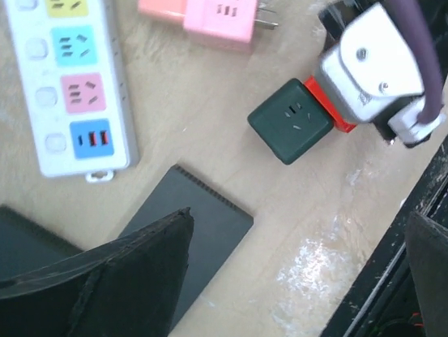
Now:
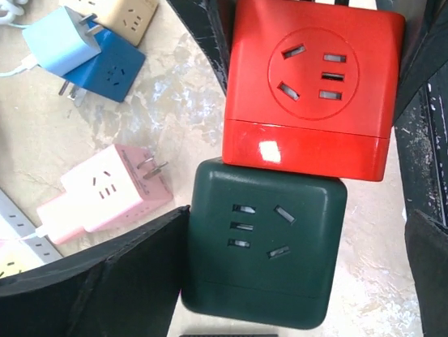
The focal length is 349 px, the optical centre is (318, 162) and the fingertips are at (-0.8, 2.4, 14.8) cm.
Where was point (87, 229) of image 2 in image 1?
[185, 24]
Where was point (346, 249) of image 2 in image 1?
[347, 196]
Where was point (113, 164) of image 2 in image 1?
out of view
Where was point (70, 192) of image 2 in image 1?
out of view
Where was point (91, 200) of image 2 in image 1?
[207, 5]
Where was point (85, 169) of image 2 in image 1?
out of view
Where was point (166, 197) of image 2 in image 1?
[250, 50]
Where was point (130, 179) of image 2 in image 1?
[252, 17]
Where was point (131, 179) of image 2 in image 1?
[253, 18]
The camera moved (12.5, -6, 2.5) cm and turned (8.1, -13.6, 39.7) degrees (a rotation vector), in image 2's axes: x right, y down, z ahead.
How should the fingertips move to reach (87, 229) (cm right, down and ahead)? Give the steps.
In image 1: (185, 24)
Lens distortion: small
With the camera's turn undone = (185, 24) rotated by (-8.1, 13.6, -39.7) degrees = (235, 161)
Parallax in x = 235 - 87 = 148 px
Pixels from centre = 235 - 318 = -83 px
Depth = (focal length × move right - pixels from centre × move ahead) / parallax = (349 × 12.5 - (-83) × 2.5) / 148 = (4362.5 - (-207.5)) / 148 = 4570 / 148 = 30.9 cm
Right of the camera ≈ -20.6 cm
Down from the camera ≈ 6.0 cm
From the fingertips = (right, down, depth) - fingertips = (-20.6, 6.0, 30.9) - (-0.8, 2.4, 14.8) = (-19.8, 3.6, 16.1) cm
Is that point where the fingertips would close? no
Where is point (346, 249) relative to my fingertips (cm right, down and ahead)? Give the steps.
In image 1: (347, 196)
Lens distortion: small
With the camera's turn undone = (347, 196) rotated by (-8.1, 13.6, -39.7) degrees = (462, 189)
Parallax in x = 462 - 346 = 116 px
Pixels from centre = 462 - 318 = 144 px
Depth = (focal length × move right - pixels from centre × move ahead) / parallax = (349 × 12.5 - 144 × 2.5) / 116 = (4362.5 - 360) / 116 = 4002.5 / 116 = 34.5 cm
Right of the camera = (x - centre x) × depth / focal length = (346 - 318) × 34.5 / 349 = 2.8 cm
Down from the camera = (y - centre y) × depth / focal length = (249 - 162) × 34.5 / 349 = 8.6 cm
From the fingertips = (right, down, depth) - fingertips = (2.8, 8.6, 34.5) - (-0.8, 2.4, 14.8) = (3.6, 6.2, 19.7) cm
Is that point where the fingertips would close? no
